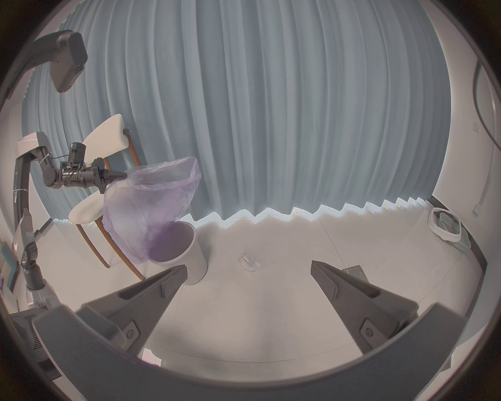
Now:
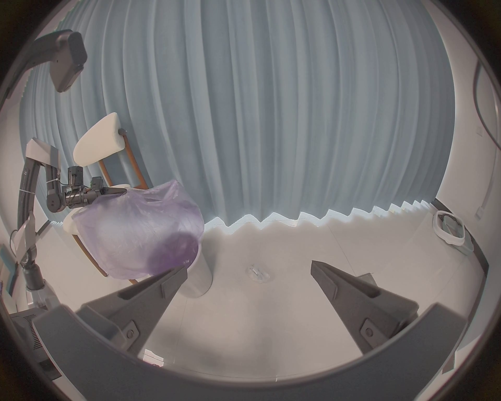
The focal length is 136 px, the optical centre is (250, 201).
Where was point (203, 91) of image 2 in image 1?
[199, 95]
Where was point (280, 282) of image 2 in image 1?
[271, 271]
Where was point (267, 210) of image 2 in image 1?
[261, 205]
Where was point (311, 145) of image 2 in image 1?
[301, 143]
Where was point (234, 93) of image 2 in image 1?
[228, 96]
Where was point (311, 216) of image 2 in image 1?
[303, 211]
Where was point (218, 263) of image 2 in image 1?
[214, 254]
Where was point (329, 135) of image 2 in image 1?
[318, 133]
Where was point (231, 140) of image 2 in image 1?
[226, 139]
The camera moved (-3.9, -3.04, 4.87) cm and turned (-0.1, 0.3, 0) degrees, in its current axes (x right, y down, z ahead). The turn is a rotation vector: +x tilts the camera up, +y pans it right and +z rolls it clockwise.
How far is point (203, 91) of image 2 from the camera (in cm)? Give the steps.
In image 1: (199, 95)
Lens distortion: too large to triangulate
Estimated depth ≈ 44.4 cm
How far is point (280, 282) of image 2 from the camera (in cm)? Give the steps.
In image 1: (271, 271)
Lens distortion: too large to triangulate
Estimated depth ≈ 55.8 cm
